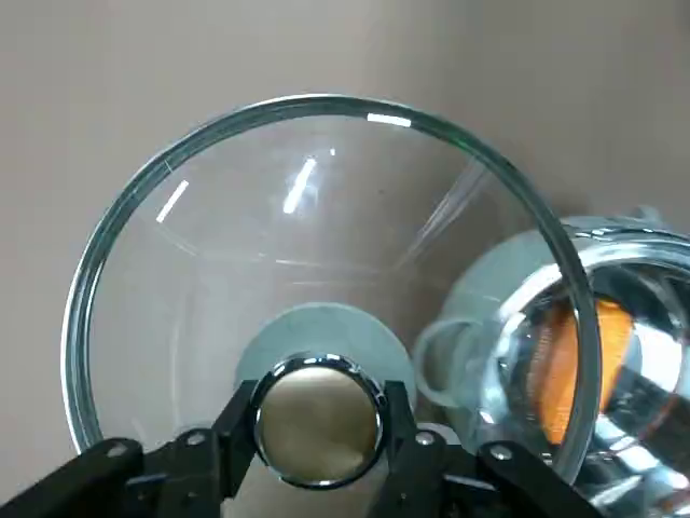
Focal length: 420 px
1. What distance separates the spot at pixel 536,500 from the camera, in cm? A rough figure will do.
~8 cm
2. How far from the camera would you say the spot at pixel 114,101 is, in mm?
~419 mm
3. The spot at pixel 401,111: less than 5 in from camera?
No
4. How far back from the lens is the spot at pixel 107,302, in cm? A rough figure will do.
~34 cm
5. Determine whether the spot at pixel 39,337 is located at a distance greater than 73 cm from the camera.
No
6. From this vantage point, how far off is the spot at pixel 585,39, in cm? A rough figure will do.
~39 cm
